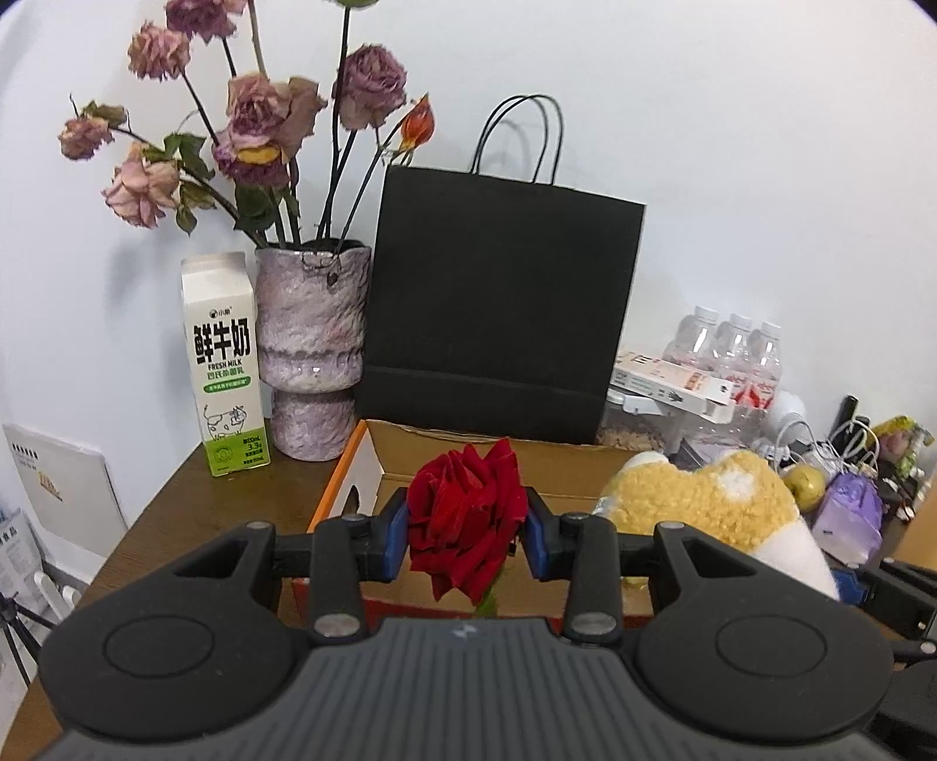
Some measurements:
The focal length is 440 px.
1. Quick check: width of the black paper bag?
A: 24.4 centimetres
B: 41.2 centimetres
A
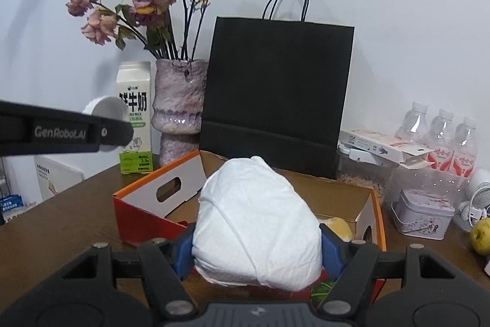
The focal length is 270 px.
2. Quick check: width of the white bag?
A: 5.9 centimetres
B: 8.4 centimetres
A
